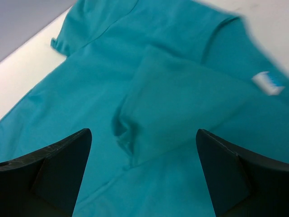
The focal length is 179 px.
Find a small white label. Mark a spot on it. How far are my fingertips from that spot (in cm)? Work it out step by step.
Where the fingertips would meet: pixel (140, 130), depth ≈ 14.9 cm
Small white label: pixel (267, 83), depth ≈ 19.1 cm
Forward = object depth − fingertip depth = 19.1 − 14.9 = 4.2 cm
Right of the fingertips ≈ 13.8 cm
Down from the fingertips ≈ -4.6 cm
Straight-line distance = √(forward² + right² + down²) = √(4.2² + 13.8² + (-4.6)²) = 15.1 cm
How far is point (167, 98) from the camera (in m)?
0.23
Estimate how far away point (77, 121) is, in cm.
27.7
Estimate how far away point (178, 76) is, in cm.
22.6
